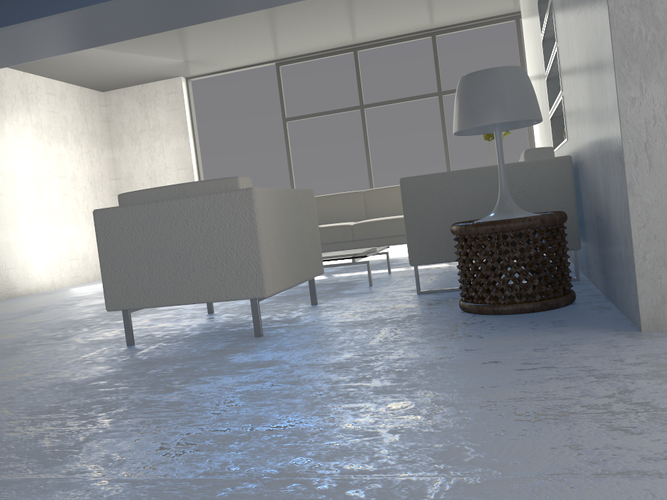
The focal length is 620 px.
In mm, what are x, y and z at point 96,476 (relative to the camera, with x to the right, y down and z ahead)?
(-456, 435, 1204)

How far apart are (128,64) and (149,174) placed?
159 centimetres

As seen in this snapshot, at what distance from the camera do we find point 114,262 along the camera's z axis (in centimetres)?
263

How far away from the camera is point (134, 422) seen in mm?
1527

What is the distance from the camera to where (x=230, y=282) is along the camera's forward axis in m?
2.49

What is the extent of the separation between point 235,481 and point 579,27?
210 centimetres

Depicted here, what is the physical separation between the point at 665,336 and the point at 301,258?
1.58m

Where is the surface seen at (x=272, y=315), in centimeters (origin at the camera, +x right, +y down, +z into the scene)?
(-29, 32, 303)

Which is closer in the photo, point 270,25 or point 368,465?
point 368,465

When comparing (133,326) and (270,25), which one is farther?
(270,25)

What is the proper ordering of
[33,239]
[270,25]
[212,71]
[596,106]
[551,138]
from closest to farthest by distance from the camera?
[596,106] → [551,138] → [270,25] → [33,239] → [212,71]

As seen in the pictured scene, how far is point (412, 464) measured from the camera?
1.08 metres

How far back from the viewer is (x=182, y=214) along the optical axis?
8.29 feet

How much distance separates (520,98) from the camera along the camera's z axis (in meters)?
2.33

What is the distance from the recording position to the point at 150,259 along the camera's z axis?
258cm

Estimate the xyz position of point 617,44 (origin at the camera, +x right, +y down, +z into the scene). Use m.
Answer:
(0.81, -0.59, 1.77)

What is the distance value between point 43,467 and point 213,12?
101cm

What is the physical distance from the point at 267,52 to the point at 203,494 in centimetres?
702

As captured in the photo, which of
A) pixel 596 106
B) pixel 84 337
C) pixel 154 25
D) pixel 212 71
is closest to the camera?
pixel 154 25

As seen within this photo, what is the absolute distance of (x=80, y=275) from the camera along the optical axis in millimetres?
7641

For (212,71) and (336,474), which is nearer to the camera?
(336,474)

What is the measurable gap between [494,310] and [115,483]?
1568mm

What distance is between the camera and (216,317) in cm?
322
